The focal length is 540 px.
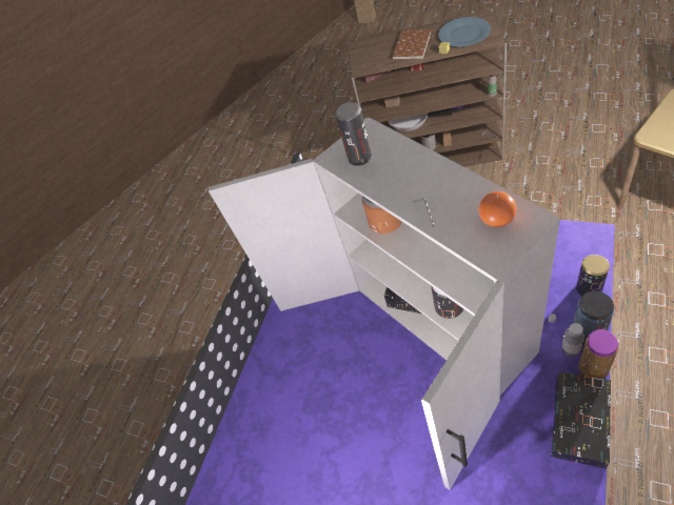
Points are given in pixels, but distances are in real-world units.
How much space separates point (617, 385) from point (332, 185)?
1.654 m

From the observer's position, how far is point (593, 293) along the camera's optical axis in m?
1.287

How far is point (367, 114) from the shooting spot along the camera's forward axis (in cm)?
288.7

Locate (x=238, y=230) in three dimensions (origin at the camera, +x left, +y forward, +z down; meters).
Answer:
(0.245, 1.336, -0.054)

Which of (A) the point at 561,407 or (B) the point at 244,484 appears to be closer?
(A) the point at 561,407

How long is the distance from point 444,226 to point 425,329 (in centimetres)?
54.5

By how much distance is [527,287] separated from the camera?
1.037 metres

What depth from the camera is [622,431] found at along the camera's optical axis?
2.096 m

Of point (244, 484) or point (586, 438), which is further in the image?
point (244, 484)

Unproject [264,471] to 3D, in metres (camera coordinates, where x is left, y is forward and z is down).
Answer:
(0.183, 1.362, 0.556)

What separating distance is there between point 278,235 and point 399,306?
0.414m

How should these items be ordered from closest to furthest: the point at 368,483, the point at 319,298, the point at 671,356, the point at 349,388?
the point at 368,483 → the point at 349,388 → the point at 319,298 → the point at 671,356

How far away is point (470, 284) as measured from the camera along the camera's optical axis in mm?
1128

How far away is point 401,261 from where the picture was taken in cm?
120.3

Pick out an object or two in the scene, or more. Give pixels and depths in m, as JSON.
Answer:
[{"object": "box", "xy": [581, 420], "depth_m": 1.220}, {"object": "jar", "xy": [598, 354], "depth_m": 1.203}, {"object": "bottle", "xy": [573, 340], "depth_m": 1.299}, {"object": "can", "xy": [353, 134], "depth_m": 1.083}]

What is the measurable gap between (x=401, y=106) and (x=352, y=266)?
5.256 feet

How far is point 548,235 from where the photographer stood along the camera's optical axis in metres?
0.961

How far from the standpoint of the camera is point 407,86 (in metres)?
2.711
